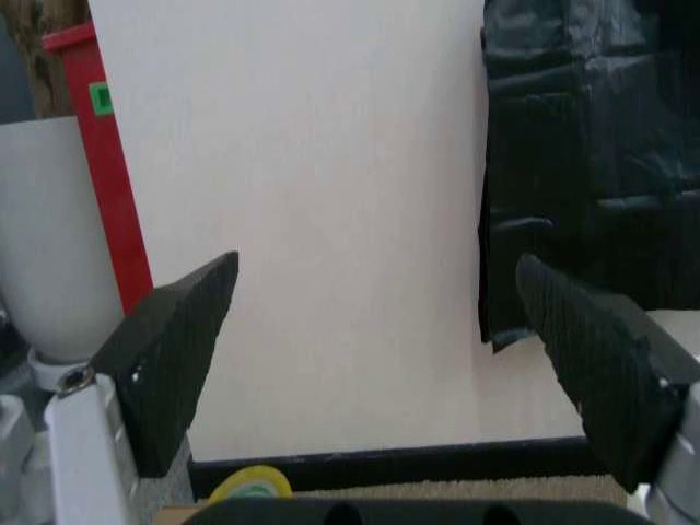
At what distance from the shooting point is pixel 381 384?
1.755 feet

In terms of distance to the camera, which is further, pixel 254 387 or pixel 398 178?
pixel 254 387

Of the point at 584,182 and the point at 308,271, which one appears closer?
the point at 584,182

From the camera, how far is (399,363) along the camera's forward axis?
1.719 feet

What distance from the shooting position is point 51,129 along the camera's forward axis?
0.691m

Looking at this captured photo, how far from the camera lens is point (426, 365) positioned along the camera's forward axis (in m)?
0.523

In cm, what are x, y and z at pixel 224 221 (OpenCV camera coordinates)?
(-16.7, -4.3, 48.0)

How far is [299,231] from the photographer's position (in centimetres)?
47.8

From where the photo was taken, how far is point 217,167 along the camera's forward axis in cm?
46.2

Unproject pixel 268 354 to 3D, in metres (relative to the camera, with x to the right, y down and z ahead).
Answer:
(-0.119, 0.102, 0.531)

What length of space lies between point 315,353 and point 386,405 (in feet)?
0.413

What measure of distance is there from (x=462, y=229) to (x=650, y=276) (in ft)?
0.746

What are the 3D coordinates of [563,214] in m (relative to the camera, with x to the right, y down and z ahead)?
(0.246, -0.042, 0.403)

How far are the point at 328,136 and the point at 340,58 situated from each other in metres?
0.069

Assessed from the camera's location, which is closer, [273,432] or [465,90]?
[465,90]

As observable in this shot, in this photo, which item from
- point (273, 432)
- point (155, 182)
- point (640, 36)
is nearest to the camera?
point (640, 36)

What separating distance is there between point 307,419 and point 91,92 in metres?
0.562

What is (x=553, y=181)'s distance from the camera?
0.391 m

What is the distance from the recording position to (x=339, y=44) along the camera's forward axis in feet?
1.363

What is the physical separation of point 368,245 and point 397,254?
41 mm

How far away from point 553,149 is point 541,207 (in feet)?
0.158

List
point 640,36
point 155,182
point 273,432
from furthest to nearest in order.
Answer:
point 273,432
point 155,182
point 640,36

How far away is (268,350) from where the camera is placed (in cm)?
52.9
